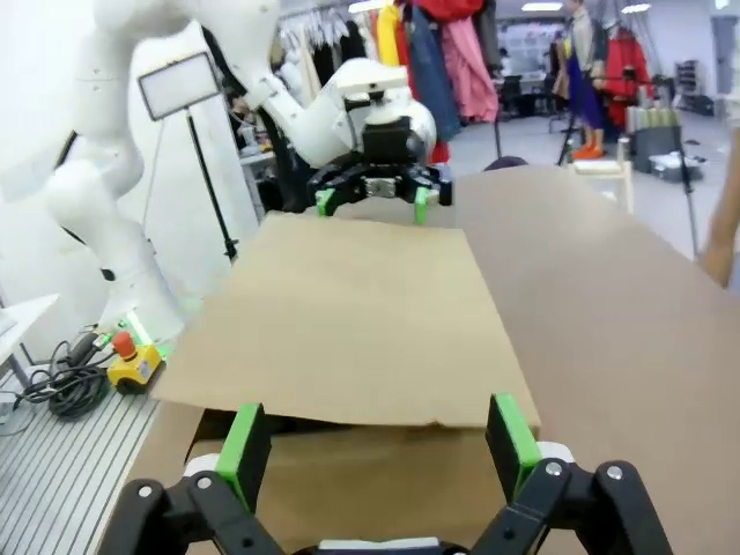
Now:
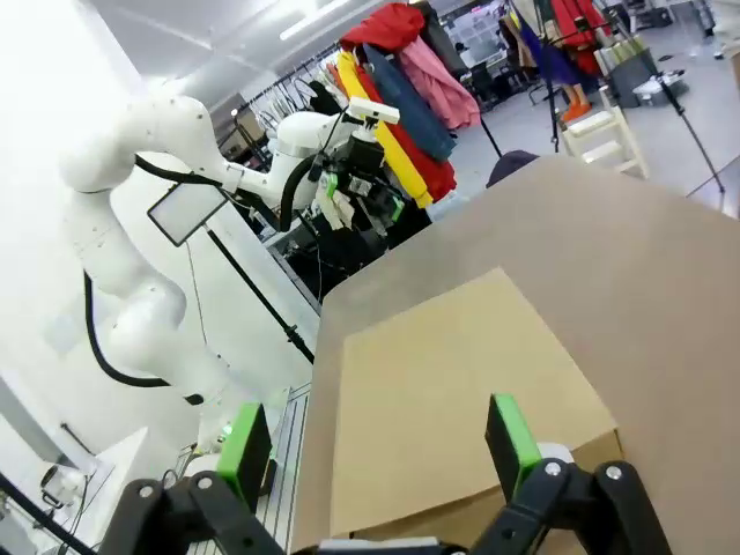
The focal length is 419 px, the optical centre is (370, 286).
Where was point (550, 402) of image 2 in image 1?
[479, 365]
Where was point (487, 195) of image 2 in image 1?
[470, 173]
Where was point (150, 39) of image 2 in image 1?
out of view
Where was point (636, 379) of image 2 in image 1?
[578, 378]
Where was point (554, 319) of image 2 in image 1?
[505, 299]
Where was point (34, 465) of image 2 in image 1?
out of view
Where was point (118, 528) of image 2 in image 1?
on the gripper
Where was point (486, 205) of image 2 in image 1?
[466, 181]
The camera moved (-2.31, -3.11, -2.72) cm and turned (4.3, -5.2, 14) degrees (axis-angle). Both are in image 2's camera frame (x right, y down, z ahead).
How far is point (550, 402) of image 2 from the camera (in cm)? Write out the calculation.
In image 1: (479, 365)
Lens distortion: too large to triangulate
Depth by eye ≈ 23.2 cm
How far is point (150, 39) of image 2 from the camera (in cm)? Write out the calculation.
In image 1: out of view, so can't triangulate
Depth by eye ≈ 253.1 cm
